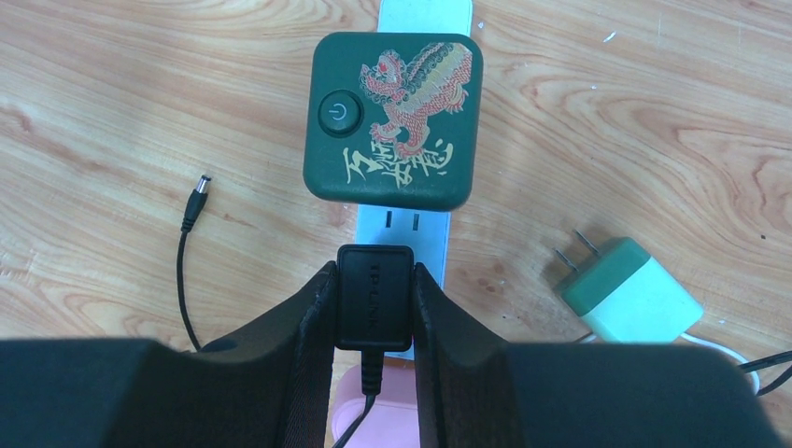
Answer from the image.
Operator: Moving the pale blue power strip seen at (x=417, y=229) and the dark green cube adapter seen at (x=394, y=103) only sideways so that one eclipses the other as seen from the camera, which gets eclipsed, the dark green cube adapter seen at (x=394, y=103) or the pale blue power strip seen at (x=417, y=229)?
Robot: The pale blue power strip.
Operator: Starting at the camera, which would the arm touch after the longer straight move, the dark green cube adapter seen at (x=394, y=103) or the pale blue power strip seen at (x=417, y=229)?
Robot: The pale blue power strip.
